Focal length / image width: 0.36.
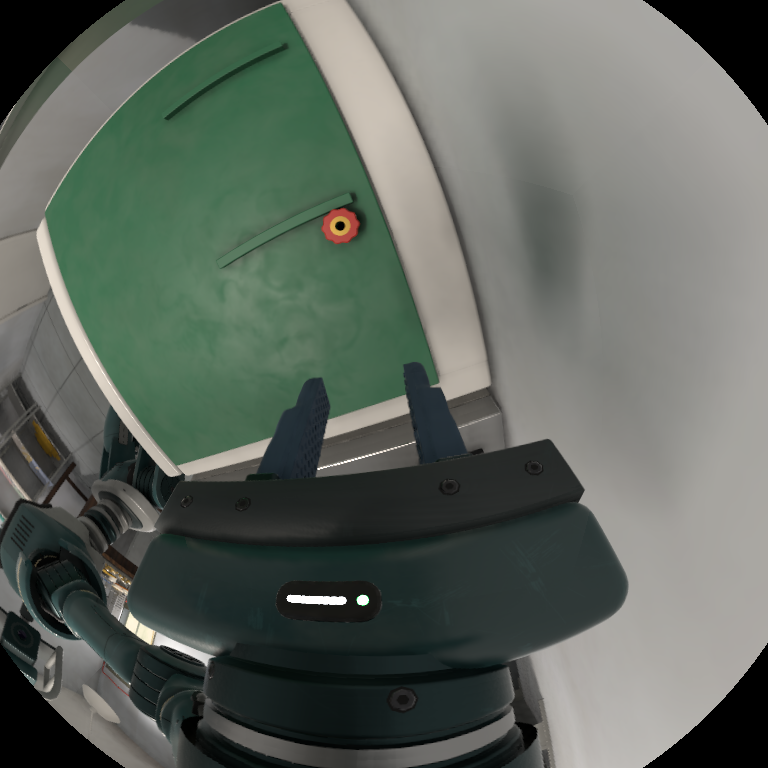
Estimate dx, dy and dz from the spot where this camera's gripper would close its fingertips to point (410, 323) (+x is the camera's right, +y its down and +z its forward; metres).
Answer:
(0.036, -0.061, 0.117)

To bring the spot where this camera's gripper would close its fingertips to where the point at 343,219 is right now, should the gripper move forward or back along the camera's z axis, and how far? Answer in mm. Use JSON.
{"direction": "forward", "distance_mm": 50}

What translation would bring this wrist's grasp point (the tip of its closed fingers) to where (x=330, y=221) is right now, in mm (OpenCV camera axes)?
(-34, -136, 50)

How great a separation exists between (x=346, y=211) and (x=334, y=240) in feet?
0.089

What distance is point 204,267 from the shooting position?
0.738 ft

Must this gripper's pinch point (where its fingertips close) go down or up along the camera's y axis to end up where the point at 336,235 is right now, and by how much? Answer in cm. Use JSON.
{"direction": "up", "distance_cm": 12.5}

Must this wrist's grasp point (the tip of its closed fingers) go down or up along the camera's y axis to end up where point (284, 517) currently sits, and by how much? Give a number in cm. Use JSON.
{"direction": "down", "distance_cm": 2.9}

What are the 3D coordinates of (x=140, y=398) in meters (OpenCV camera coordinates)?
(-0.354, 0.021, 0.297)

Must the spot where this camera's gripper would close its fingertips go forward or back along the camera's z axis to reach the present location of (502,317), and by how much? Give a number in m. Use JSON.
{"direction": "forward", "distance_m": 0.064}

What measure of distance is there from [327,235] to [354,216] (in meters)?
0.028

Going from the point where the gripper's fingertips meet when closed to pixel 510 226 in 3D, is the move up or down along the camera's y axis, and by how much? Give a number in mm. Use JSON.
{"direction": "up", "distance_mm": 95}

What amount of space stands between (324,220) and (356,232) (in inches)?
1.15

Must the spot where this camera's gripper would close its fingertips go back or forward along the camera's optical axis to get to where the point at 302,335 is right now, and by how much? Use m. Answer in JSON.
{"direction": "forward", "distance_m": 0.118}

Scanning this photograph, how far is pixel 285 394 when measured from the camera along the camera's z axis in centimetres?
30.4

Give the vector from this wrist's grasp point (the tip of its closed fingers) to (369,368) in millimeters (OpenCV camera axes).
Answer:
(-5, -17, 140)

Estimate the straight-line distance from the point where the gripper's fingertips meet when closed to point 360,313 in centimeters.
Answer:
13.0

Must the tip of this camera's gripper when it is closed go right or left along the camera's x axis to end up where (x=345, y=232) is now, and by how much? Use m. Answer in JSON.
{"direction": "left", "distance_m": 0.022}

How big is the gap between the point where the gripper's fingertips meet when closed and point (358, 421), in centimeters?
19.1

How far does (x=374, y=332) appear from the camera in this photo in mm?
273

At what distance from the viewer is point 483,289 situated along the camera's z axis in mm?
238
